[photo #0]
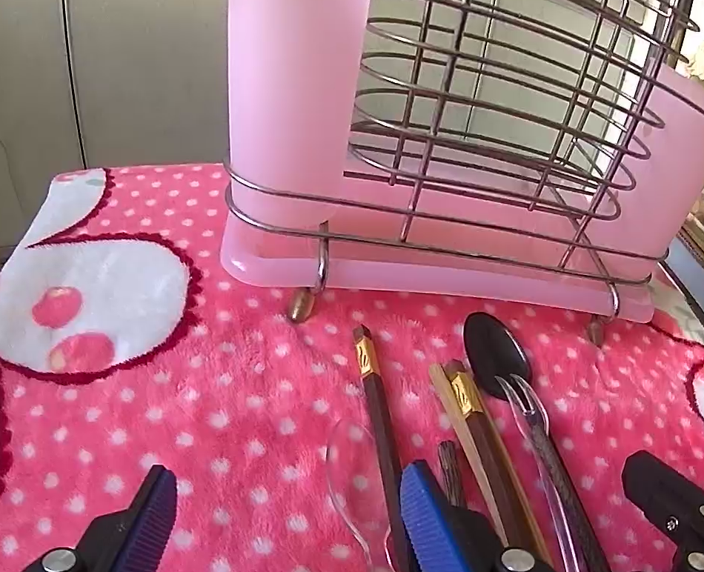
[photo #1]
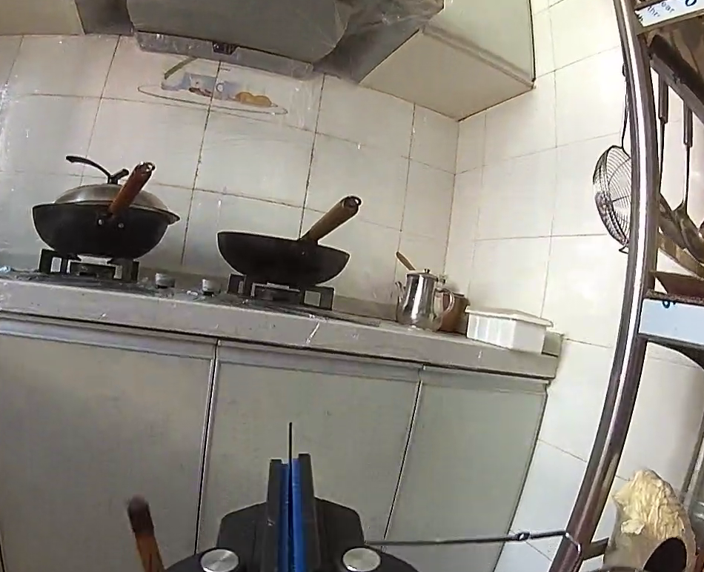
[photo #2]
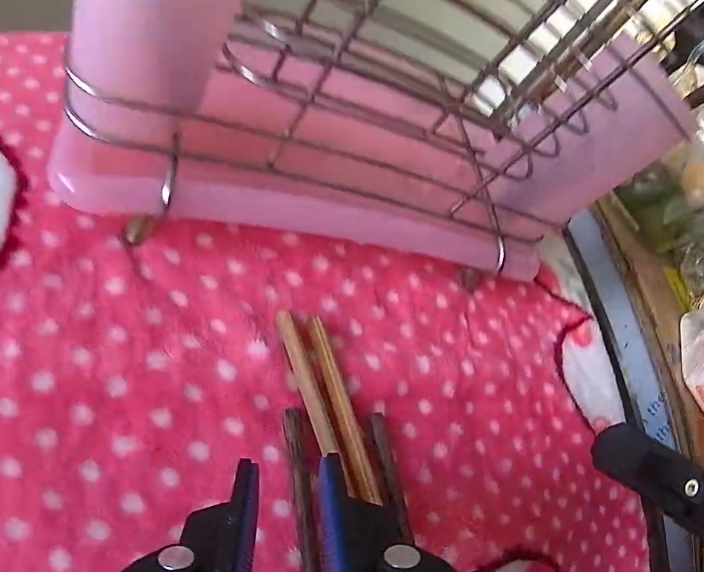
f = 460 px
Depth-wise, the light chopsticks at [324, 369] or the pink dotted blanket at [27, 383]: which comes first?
The pink dotted blanket.

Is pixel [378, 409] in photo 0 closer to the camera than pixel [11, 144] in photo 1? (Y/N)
Y.

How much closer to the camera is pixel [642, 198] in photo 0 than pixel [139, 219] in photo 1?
63.7 cm.

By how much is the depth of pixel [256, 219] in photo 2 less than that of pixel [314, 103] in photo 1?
120.2 cm.

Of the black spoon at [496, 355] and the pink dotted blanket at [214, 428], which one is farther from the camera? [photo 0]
The black spoon.

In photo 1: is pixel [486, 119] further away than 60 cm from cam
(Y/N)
Y.

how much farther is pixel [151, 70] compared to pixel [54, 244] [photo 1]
36.2 cm.

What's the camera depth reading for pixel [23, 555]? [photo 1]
58.1 cm.

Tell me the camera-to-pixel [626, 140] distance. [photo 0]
18.7 cm.

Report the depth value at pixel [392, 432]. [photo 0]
18.8 cm.

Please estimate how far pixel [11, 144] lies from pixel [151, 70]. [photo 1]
47.9 cm.

